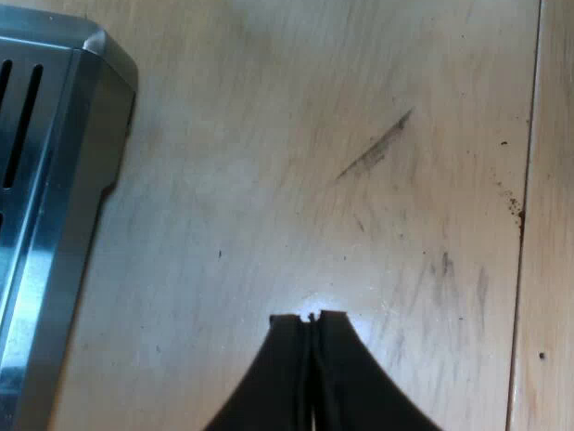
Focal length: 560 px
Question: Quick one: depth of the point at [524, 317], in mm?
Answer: around 324 millimetres

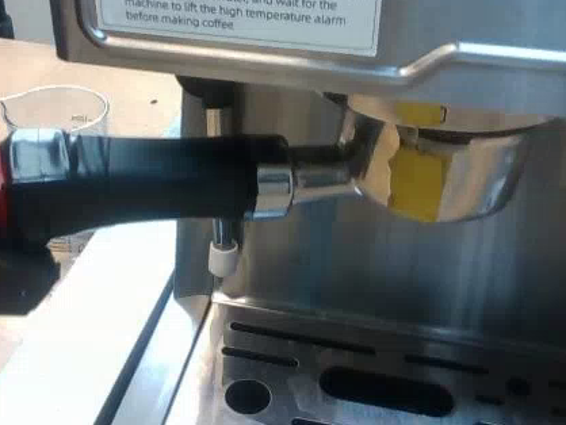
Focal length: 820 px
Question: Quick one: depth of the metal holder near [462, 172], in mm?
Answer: around 242 millimetres

